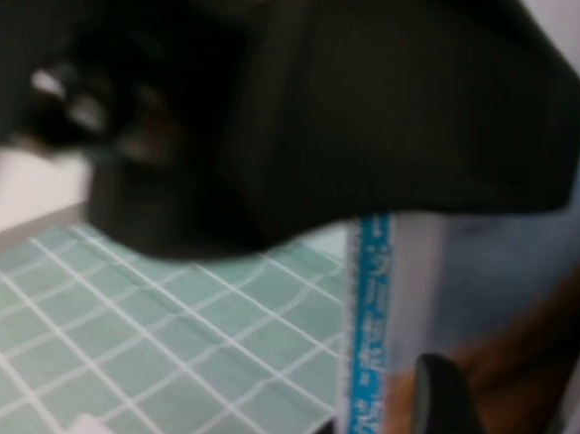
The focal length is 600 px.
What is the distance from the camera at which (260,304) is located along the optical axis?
0.443m

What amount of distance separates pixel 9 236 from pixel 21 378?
0.188 m

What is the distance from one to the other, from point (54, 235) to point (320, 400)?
11.72 inches

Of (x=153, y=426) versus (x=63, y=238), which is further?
(x=63, y=238)

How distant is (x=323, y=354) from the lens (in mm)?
396

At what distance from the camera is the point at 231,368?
1.265 feet

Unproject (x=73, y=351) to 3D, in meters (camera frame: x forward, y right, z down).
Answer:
(0.400, -0.144, 0.090)

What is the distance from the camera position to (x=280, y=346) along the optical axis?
0.403 metres

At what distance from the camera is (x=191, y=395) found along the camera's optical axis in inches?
14.37

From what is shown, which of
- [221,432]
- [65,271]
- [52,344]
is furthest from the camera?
[65,271]

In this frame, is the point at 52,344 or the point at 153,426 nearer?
the point at 153,426

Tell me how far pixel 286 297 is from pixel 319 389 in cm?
9.6

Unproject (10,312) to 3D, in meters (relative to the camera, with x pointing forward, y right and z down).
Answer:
(0.437, -0.202, 0.070)

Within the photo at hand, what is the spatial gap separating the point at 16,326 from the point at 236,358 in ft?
0.526

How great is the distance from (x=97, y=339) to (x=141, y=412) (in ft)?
0.258

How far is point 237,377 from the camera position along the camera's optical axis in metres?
0.378

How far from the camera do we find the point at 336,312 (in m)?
0.433

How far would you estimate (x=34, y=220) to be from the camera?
21.64 inches

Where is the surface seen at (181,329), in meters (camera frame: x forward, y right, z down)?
(0.418, -0.076, 0.079)

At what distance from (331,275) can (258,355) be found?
10.5 centimetres

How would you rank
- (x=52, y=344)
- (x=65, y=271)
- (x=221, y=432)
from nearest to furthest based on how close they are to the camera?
(x=221, y=432)
(x=52, y=344)
(x=65, y=271)

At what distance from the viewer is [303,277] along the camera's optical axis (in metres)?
0.471

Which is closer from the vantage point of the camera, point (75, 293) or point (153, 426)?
point (153, 426)
